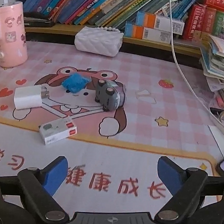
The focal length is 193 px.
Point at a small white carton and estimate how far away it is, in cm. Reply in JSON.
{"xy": [58, 130], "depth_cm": 27.8}
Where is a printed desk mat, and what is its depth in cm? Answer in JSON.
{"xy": [118, 143], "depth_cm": 29.0}
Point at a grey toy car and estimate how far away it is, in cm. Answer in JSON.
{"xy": [109, 95], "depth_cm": 32.2}
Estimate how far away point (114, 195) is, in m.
0.226
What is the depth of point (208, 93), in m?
0.429
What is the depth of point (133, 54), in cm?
54.9
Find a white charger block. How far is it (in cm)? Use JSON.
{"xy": [28, 97], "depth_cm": 31.7}
